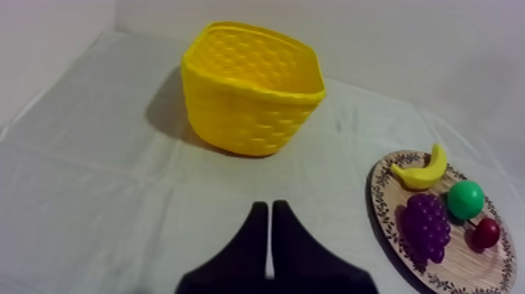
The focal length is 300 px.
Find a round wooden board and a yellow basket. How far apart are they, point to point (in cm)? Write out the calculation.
Round wooden board: at (473, 273), depth ≈ 34.6 cm
Yellow basket: at (259, 110), depth ≈ 35.6 cm
Offset in the image plane ≈ 39.7 cm
Depth offset = 35.6 - 34.6 = 1.0 cm
Distance = sqrt(offset in the image plane^2 + depth offset^2) = sqrt(39.7^2 + 1.0^2) = 39.7 cm
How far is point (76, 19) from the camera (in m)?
0.458
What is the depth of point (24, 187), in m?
0.277
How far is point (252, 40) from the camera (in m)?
0.525
